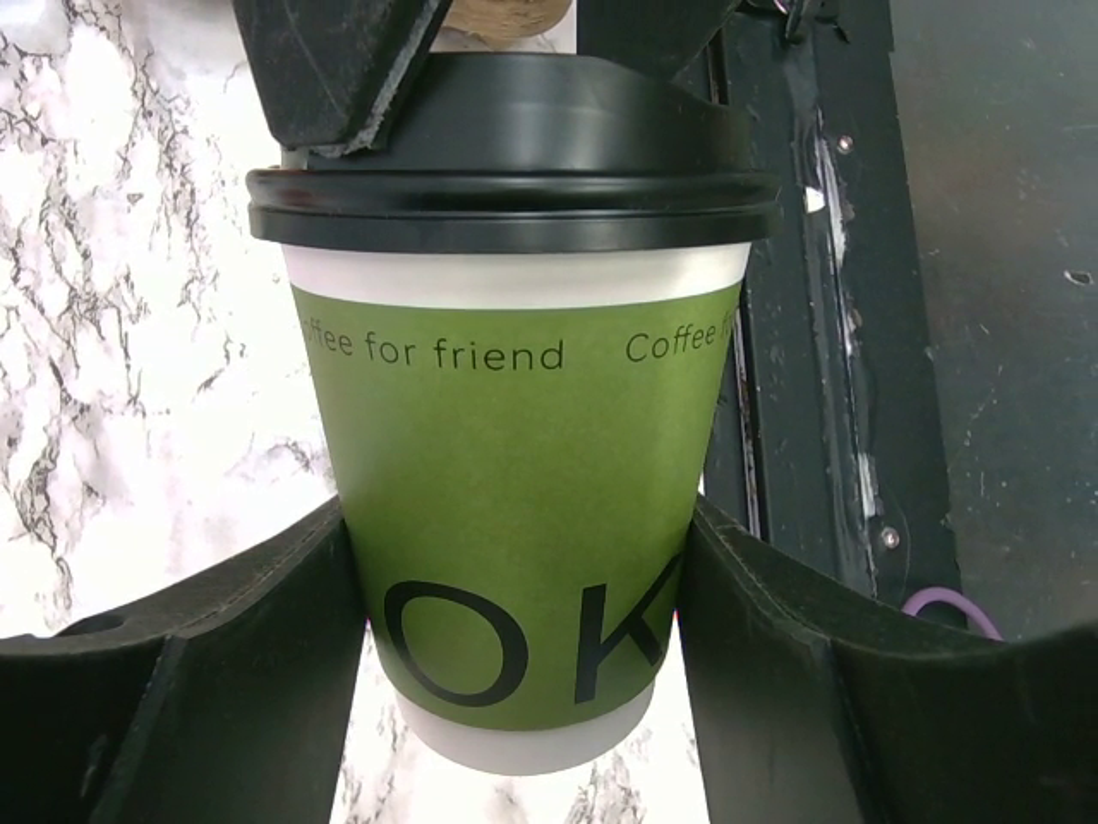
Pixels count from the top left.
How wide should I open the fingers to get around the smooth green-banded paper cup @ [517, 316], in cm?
6.6 centimetres
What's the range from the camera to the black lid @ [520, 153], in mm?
79 millimetres
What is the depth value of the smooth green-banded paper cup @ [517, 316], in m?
0.084 metres
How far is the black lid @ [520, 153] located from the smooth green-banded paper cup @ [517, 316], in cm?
1.9 centimetres
